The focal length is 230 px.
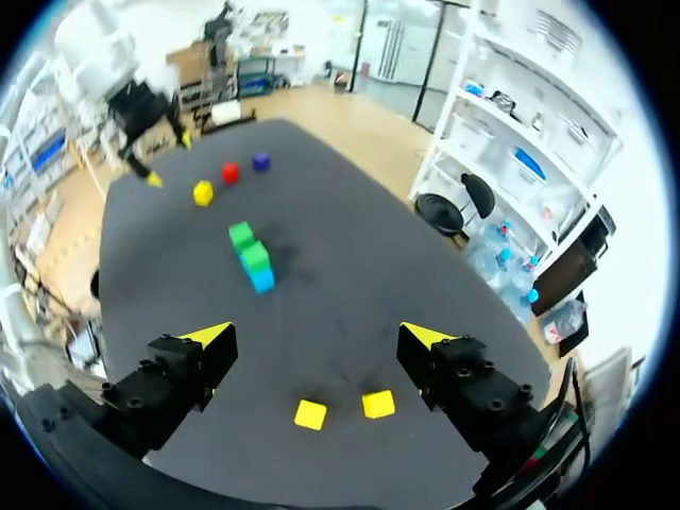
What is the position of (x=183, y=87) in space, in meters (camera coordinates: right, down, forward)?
(-2.011, -2.271, 2.098)

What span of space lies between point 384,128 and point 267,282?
9.621 feet

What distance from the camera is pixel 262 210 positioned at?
434 millimetres

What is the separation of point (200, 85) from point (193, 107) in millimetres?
380

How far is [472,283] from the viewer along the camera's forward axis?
377mm

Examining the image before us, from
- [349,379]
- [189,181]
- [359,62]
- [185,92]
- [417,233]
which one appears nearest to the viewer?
[349,379]

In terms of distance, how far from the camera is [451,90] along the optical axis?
0.97m

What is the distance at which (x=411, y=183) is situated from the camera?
187.8cm

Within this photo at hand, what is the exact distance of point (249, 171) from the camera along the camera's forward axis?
0.51 m

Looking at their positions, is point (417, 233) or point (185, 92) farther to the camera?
point (185, 92)

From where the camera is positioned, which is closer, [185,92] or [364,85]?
[185,92]

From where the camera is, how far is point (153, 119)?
8.99 inches

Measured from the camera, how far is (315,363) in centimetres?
27.4

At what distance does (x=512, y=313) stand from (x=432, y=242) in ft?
0.81

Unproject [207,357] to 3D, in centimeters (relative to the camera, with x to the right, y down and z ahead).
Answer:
(-4.7, 4.4, 7.3)

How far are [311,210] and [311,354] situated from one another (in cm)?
27.4

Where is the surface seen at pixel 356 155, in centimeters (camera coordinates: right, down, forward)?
(30.7, -89.5, 205.4)

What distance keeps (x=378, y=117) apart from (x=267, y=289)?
3.29 metres

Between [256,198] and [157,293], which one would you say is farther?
[256,198]

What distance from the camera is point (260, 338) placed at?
0.29 m

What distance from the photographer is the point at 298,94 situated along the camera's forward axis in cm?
317.9

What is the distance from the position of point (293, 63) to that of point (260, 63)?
2.191 ft

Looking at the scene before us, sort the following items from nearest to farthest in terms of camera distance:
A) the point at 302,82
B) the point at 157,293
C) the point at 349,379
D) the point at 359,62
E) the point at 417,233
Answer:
the point at 349,379 < the point at 157,293 < the point at 417,233 < the point at 359,62 < the point at 302,82
